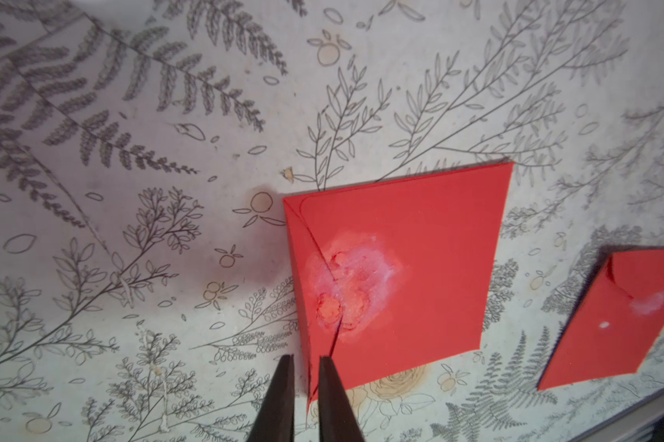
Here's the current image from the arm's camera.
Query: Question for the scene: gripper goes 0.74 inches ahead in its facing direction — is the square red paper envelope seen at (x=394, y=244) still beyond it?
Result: yep
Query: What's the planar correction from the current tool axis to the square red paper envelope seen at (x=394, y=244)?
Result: right 1.5 inches, then up 0.9 inches
